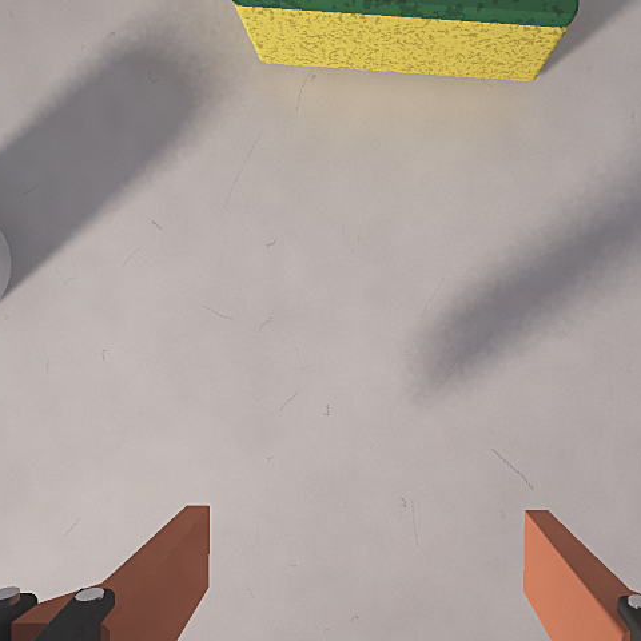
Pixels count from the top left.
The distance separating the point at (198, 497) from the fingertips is 7.0cm.
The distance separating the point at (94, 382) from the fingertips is 11.1cm.
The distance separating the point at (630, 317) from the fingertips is 11.6cm.
